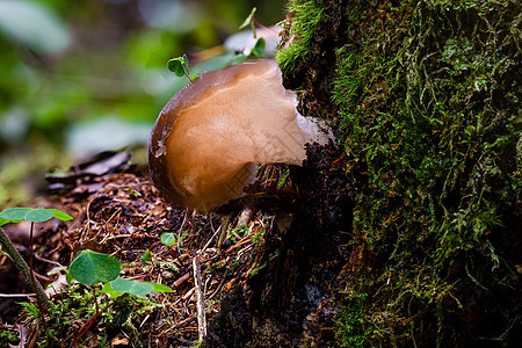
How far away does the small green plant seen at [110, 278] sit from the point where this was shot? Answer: The camera is separated from the small green plant seen at [110, 278] by 15.1 centimetres.
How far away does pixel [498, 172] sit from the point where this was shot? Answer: The camera is separated from pixel [498, 172] by 10.3 centimetres.
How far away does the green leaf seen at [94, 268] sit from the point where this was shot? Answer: The camera is separated from the green leaf seen at [94, 268] by 15.0 centimetres.
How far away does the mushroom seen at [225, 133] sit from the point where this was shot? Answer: The camera is separated from the mushroom seen at [225, 133] by 14.6 centimetres.
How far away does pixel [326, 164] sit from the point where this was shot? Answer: The camera is separated from pixel [326, 164] by 14.0 centimetres.
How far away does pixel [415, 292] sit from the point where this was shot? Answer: The camera is separated from pixel [415, 292] by 11.0 centimetres.
